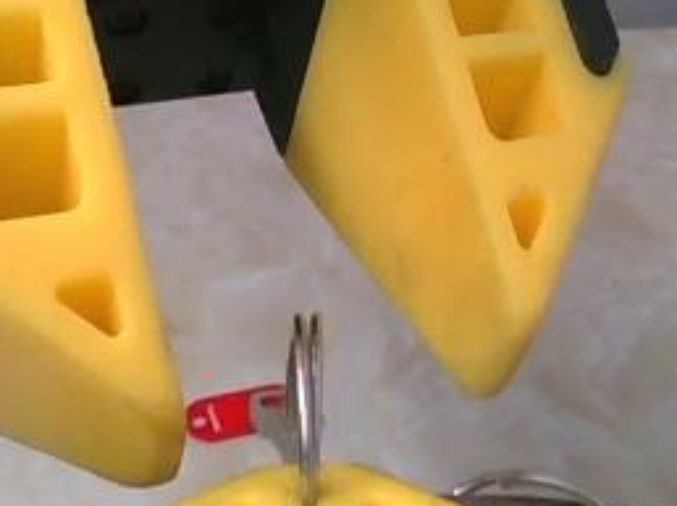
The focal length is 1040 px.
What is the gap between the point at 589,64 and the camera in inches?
4.62

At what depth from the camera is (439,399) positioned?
17.16 inches

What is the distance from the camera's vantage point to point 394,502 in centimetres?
8.5

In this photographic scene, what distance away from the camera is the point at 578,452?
1.374 feet

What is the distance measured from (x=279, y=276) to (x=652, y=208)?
210 mm

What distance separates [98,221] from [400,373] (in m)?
0.359

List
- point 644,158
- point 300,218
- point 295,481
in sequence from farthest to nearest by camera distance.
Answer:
point 644,158 > point 300,218 > point 295,481

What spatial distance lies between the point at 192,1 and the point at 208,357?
0.999 feet

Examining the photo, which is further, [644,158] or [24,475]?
[644,158]

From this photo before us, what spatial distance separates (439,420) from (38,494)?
157 mm

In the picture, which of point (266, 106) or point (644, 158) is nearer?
point (266, 106)

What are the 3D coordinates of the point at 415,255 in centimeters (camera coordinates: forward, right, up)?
(12.3, 0.9, 0.0)

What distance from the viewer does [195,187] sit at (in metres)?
0.544

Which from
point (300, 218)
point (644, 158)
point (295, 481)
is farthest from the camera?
point (644, 158)

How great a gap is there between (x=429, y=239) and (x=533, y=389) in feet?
1.106

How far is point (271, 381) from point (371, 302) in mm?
69

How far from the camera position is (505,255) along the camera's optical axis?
0.107 metres

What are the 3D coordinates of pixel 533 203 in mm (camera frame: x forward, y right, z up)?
(111, 21, 5)

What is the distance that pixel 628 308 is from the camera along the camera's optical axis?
19.34 inches

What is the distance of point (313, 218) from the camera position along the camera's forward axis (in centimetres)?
53.0

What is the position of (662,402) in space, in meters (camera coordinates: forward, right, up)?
(0.445, 0.135, -0.061)

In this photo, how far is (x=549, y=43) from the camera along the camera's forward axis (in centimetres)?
11.7

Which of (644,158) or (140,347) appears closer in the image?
(140,347)
